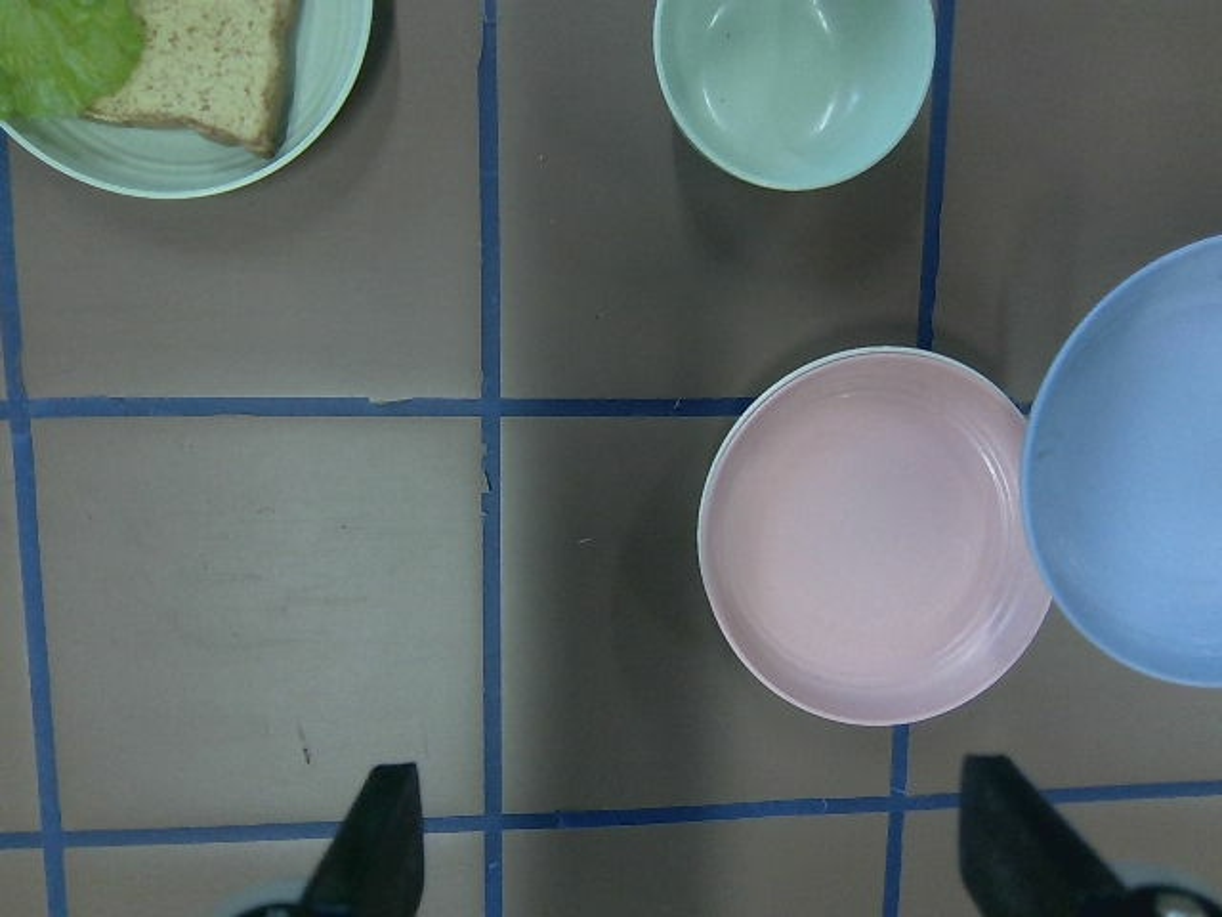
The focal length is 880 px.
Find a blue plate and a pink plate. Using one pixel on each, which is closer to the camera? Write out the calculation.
Blue plate: pixel (1121, 453), depth ≈ 46.2 cm
Pink plate: pixel (875, 587), depth ≈ 51.1 cm
Depths: 46.2 < 51.1
Closer to the camera: blue plate
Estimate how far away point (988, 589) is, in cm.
50.9
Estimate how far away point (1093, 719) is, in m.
0.543
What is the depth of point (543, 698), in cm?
50.8
